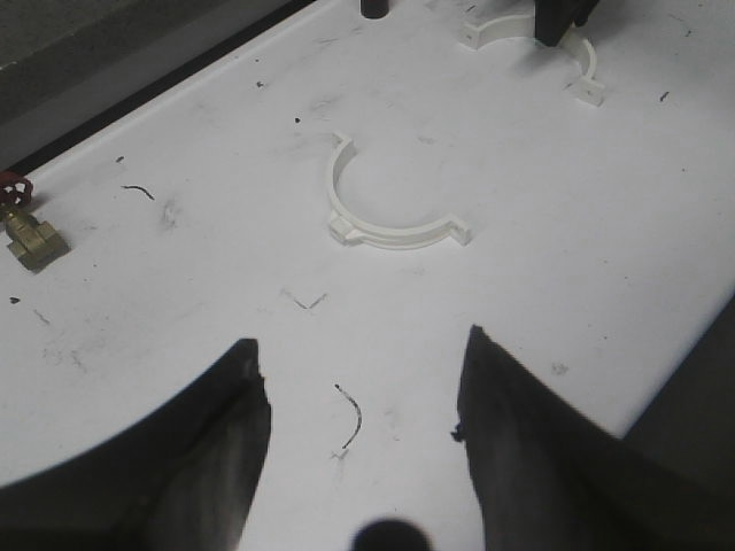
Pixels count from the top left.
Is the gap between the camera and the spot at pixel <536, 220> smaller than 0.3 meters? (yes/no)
No
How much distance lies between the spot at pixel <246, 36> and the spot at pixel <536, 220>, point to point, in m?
0.354 meters
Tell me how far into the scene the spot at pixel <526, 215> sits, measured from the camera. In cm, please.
44.6 centimeters
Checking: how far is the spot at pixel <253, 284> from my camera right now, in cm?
42.5 centimeters
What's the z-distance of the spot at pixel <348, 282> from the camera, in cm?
42.1 centimeters
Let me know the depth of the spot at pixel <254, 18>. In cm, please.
58.4 centimeters
